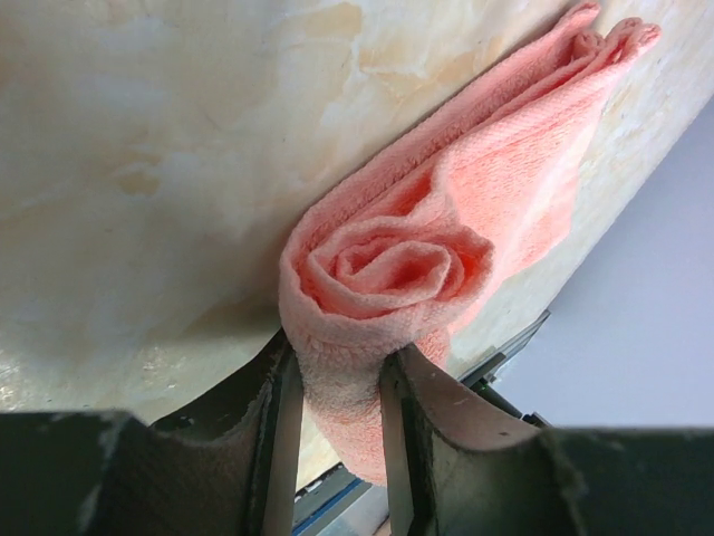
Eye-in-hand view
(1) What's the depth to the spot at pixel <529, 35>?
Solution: 0.142 m
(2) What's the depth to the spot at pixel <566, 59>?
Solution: 0.153 m
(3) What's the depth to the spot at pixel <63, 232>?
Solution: 0.072 m
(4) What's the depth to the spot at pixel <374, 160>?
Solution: 0.120 m
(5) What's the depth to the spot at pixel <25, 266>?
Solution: 0.071 m
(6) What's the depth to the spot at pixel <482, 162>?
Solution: 0.140 m
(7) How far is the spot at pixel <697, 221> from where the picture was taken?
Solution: 0.677 m
